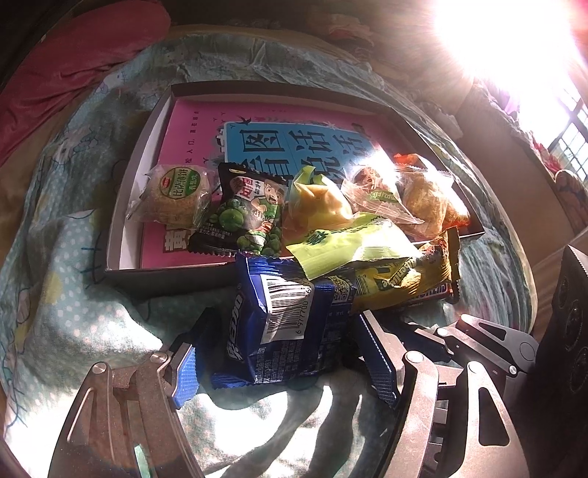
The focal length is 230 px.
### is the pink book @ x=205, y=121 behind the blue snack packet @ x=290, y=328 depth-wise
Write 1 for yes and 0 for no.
1

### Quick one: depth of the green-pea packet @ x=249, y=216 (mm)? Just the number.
124

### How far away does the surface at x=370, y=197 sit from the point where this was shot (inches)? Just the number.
5.5

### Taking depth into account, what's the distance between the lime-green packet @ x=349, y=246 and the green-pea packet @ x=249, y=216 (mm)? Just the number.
57

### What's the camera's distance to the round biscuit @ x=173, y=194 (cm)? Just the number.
11.5

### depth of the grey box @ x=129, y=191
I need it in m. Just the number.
0.112

